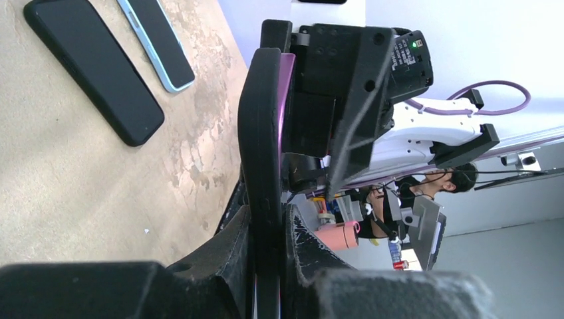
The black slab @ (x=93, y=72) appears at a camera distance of 27.4 cm.
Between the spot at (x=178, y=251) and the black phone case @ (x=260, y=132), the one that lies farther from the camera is the spot at (x=178, y=251).
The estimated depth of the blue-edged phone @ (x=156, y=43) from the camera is 37.6 cm.
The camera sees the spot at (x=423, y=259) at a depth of 77.9 cm.
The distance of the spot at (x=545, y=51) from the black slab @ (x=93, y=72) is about 89.0 cm.
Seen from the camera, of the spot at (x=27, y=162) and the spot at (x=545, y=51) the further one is the spot at (x=545, y=51).
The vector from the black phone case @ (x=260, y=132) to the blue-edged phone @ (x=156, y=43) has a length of 36.4 cm.
